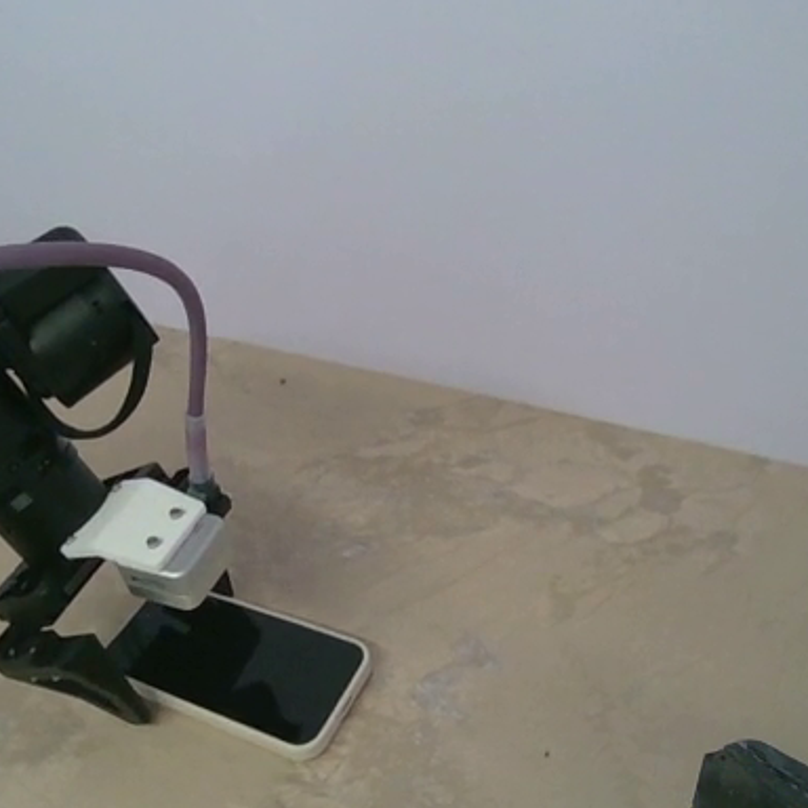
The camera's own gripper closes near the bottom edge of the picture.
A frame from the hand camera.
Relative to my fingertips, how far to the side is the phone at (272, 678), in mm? left 29 mm
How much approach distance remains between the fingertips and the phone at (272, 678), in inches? 11.4 in
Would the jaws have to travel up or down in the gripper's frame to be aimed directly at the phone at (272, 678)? down
